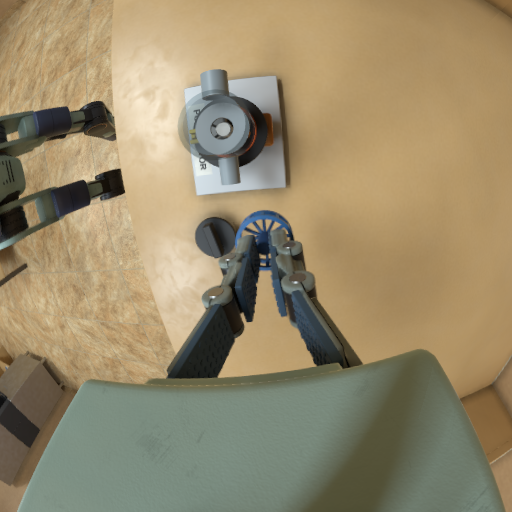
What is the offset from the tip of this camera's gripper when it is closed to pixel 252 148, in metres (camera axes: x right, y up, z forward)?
(-0.010, 0.118, 0.074)

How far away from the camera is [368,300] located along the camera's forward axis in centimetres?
37.9

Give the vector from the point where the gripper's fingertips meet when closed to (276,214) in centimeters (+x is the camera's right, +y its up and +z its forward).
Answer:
(1.1, 3.5, 2.3)

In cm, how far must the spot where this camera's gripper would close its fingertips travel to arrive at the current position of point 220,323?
7.6

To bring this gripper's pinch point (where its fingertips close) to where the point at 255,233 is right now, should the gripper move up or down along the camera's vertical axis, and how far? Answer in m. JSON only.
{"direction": "up", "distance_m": 0.020}

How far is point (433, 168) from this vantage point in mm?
278

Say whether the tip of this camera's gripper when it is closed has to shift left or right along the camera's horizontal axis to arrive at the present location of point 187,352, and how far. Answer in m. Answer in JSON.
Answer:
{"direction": "left", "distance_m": 0.031}

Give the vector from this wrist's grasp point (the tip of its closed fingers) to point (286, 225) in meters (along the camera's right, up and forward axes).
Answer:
(0.018, 0.025, 0.014)

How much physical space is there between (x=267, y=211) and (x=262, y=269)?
0.049 metres

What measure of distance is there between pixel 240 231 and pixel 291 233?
4.0 centimetres

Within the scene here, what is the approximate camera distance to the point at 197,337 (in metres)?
0.089

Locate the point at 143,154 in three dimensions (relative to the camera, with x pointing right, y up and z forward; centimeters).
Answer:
(-16.2, 14.6, 29.8)

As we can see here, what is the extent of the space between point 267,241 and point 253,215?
0.095ft

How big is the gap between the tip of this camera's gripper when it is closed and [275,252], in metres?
0.027

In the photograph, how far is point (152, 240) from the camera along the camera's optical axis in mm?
354

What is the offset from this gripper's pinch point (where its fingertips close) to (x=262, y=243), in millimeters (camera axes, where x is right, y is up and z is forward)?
(-1, 11, 12)

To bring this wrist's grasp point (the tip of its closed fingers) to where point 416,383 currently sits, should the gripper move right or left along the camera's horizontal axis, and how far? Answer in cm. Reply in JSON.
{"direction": "right", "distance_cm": 2.4}

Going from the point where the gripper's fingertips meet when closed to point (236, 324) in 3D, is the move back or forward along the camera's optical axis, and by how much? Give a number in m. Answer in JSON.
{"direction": "back", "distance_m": 0.053}

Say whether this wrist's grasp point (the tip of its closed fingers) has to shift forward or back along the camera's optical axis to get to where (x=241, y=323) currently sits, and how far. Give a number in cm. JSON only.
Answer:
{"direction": "back", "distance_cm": 4.9}

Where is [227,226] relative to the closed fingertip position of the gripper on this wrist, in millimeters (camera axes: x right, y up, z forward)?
(-44, 41, 152)
